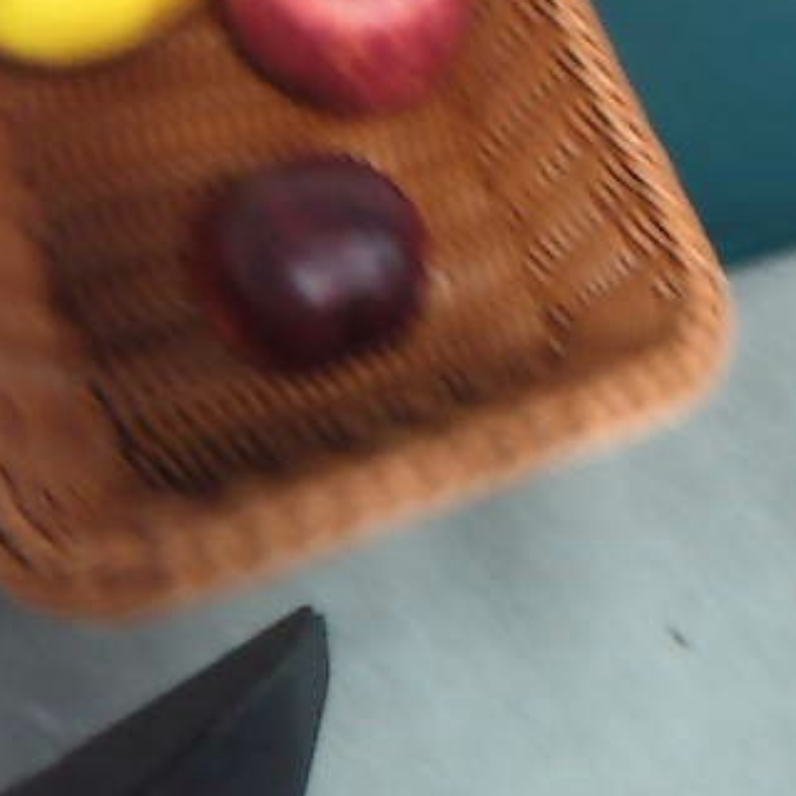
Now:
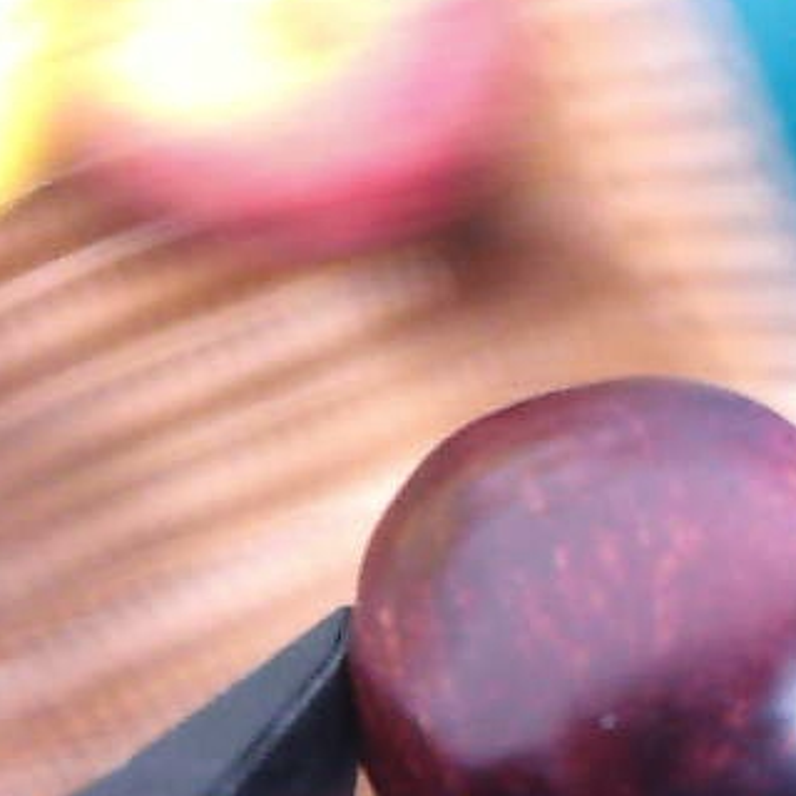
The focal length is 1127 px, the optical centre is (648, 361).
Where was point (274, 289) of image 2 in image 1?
[345, 142]
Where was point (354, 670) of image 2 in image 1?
on the gripper
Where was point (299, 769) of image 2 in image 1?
on the gripper
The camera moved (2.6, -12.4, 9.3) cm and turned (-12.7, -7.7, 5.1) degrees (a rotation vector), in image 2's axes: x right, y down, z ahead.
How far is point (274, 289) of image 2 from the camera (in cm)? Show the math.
Same point in image 1: (345, 142)
Lens distortion: small
With the camera's turn undone = (345, 142) rotated by (12.7, 7.7, -5.1) degrees = (458, -100)
Parallax in y = -100 - 289 = -389 px
Pixels from centre = -100 - 361 = -461 px
Depth = (focal length * move down - pixels from centre * move ahead) / parallax = (1127 * (-12.4) - (-461) * 9.3) / (-389) = (-13974.8 - (-4287.3)) / (-389) = -9687.5 / (-389) = 24.9 cm
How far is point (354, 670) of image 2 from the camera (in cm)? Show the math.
Same point in image 1: it moves with the camera, so can't triangulate
Depth by eye: about 10.4 cm
